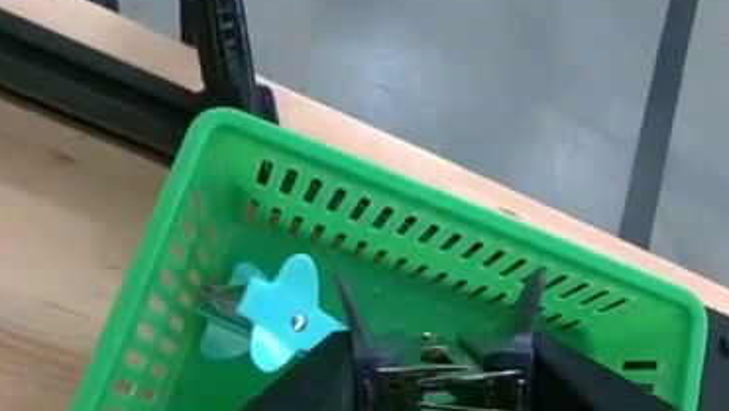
If you tore the picture into two strips with a vertical tear separating the dark staple remover @ (437, 392) from the light blue staple remover @ (278, 319), which strip would the light blue staple remover @ (278, 319) be on, the left or right strip?
left
If the camera turned toward the green basket @ (168, 345) and badly overshot, from which edge of the view would the green basket @ (168, 345) leave, left or right?
right
Dragging a cursor across the photo from the right edge to the left edge, which would it pass first, the light blue staple remover @ (278, 319) or the dark staple remover @ (437, 392)?
the dark staple remover
